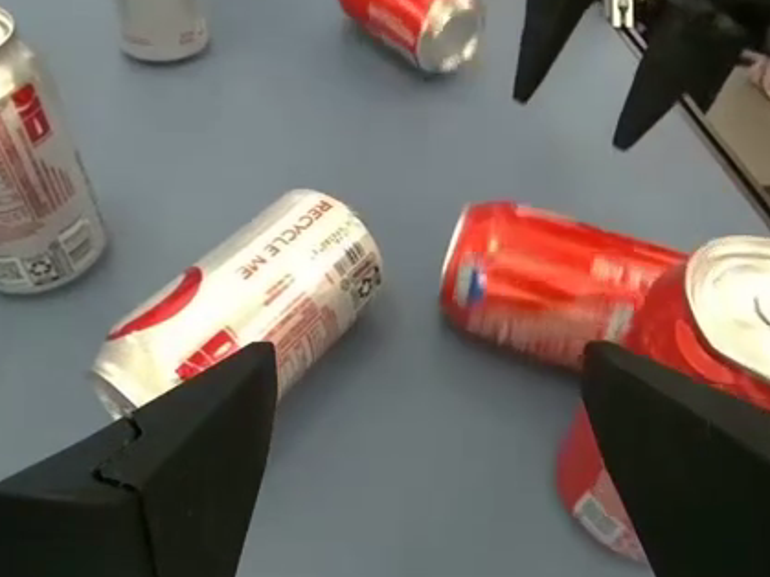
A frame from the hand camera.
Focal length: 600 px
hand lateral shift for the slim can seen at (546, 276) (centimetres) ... right 6.0
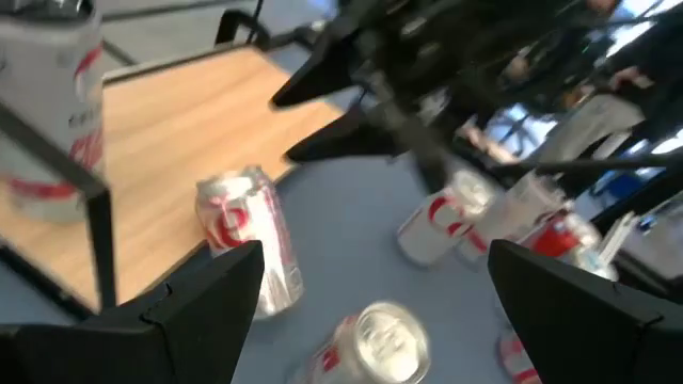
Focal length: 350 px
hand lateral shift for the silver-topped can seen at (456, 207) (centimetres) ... right 11.6
